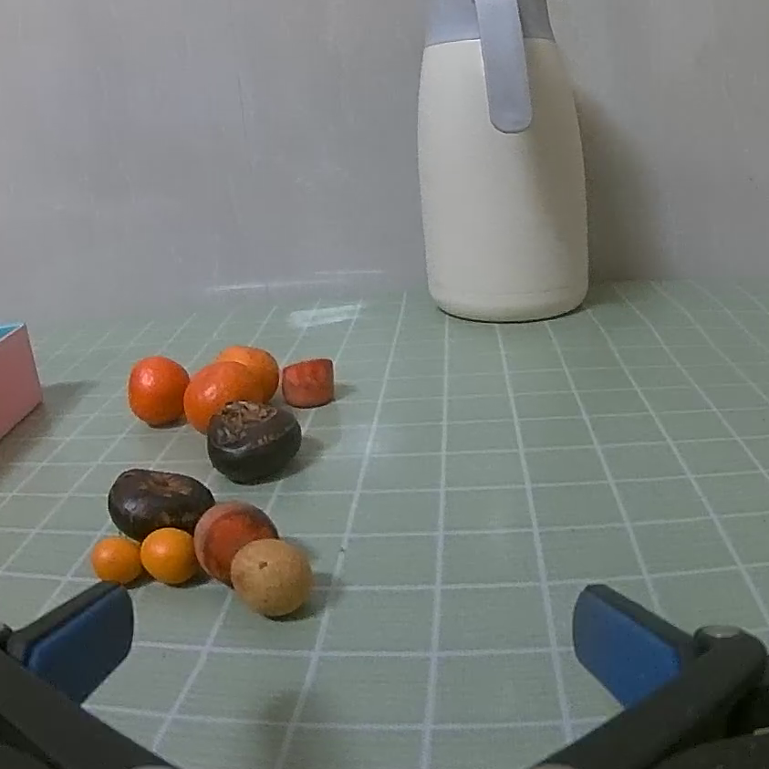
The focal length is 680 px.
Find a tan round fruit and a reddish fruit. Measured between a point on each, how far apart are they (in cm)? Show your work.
Tan round fruit: pixel (273, 578), depth: about 21.1 cm
Reddish fruit: pixel (232, 537), depth: about 22.8 cm
Offset in the image plane: about 1.9 cm
Depth offset = 22.8 - 21.1 = 1.7 cm
Straight-line distance = sqrt(offset in the image plane^2 + depth offset^2) = sqrt(1.9^2 + 1.7^2) = 2.5 cm
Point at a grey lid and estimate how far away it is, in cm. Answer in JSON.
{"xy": [454, 12], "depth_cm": 41.2}
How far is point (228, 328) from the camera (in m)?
0.550
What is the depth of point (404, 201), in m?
0.592
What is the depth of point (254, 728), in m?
0.176
